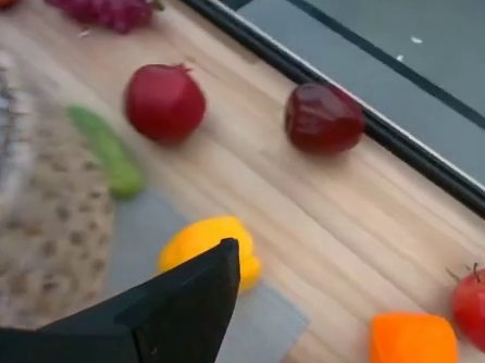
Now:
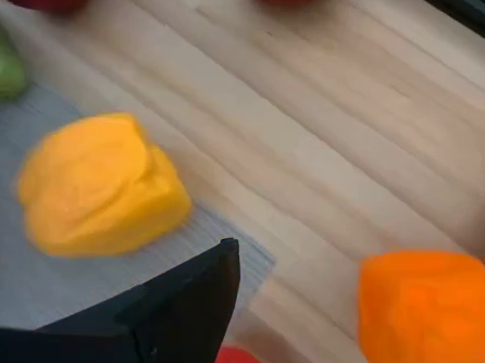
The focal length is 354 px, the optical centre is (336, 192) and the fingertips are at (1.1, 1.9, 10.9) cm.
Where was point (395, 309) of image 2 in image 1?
[400, 343]
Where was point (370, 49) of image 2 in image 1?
[371, 186]
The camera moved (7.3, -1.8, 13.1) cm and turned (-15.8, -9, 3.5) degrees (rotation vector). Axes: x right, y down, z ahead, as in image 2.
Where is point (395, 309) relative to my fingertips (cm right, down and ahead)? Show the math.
In image 1: (400, 343)
Lens distortion: small
Corrected for the turn = (400, 343) rotated by (15.8, 9, -3.5) degrees = (459, 235)
Parallax in y = 235 − 309 = -74 px
Pixels from centre = 235 − 192 = 43 px
Depth = (focal length × move down − pixels from centre × move ahead) / parallax = (354 × (-1.8) − 43 × 13.1) / (-74) = (-637.2 − 563.3) / (-74) = -1200.5 / (-74) = 16.2 cm
Right of the camera = (x − centre x) × depth / focal length = (395 − 336) × 16.2 / 354 = 2.7 cm
Down from the camera = (y − centre y) × depth / focal length = (309 − 192) × 16.2 / 354 = 5.4 cm
From the fingertips = (right, down, depth) − fingertips = (2.7, 5.4, 16.2) − (1.1, 1.9, 10.9) = (1.6, 3.5, 5.3) cm
Would closing now pinch that exact spot? no
